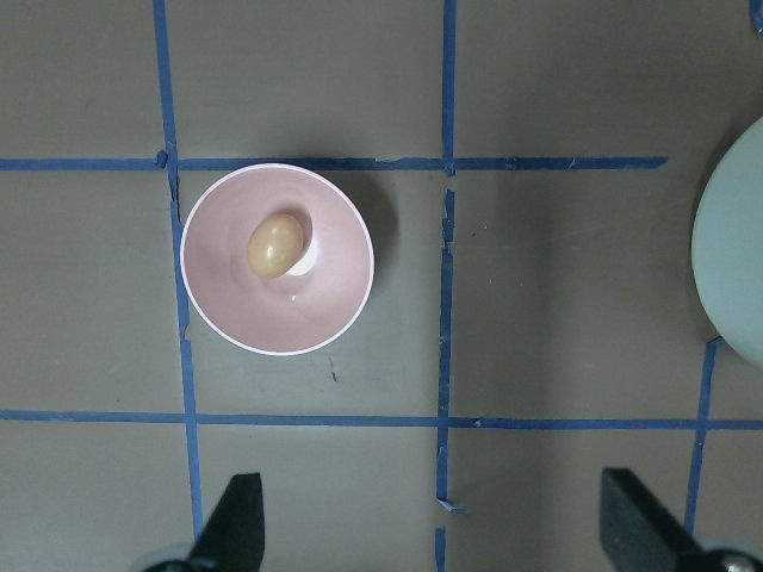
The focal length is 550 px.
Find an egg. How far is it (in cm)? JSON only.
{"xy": [277, 243], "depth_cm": 45.6}
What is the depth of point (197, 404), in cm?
52.6
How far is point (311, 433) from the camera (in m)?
0.528
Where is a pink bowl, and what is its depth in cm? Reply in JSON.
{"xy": [290, 315], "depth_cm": 47.7}
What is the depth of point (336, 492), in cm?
54.0
